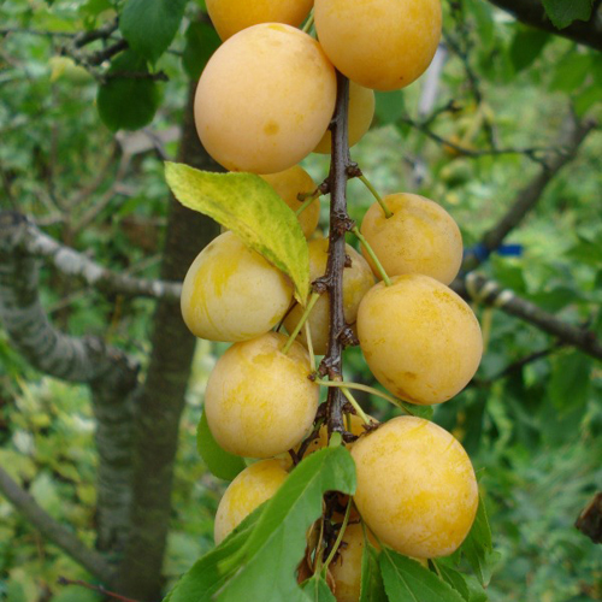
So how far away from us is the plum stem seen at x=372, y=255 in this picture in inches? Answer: 9.8
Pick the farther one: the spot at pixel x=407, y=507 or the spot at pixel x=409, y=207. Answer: spot at pixel x=409, y=207
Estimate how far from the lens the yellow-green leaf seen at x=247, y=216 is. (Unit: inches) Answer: 9.1
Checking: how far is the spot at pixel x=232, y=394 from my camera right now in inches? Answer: 9.3
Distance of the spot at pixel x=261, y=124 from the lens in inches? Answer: 9.0
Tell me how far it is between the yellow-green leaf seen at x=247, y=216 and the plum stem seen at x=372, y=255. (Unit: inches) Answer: 1.4
